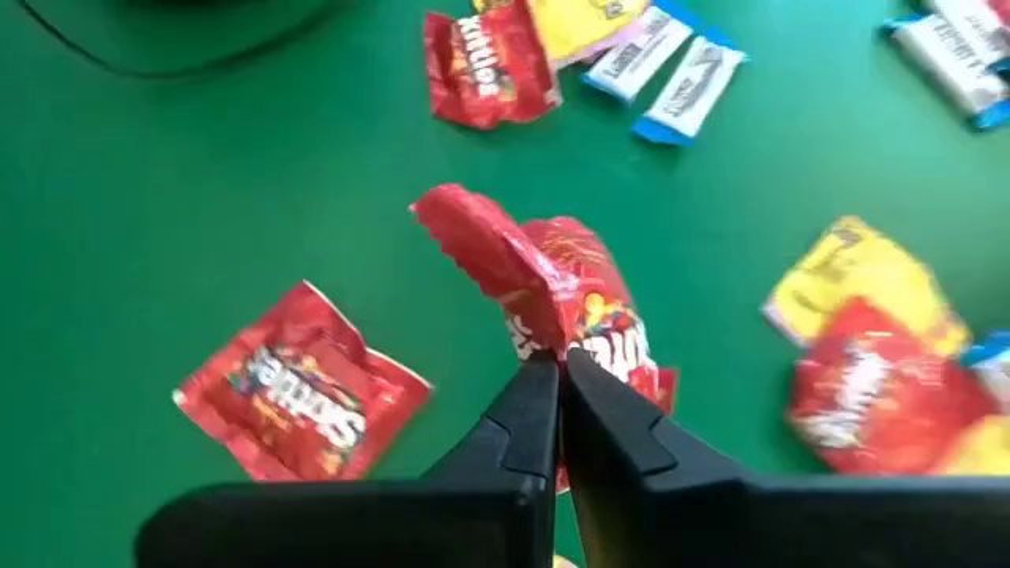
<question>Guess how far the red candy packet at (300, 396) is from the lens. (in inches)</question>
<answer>8.3 inches</answer>
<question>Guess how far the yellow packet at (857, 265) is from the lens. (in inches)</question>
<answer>10.2 inches</answer>
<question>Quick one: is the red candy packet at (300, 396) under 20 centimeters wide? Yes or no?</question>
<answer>yes</answer>
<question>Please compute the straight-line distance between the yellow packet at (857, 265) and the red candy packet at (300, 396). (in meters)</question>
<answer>0.274 meters</answer>
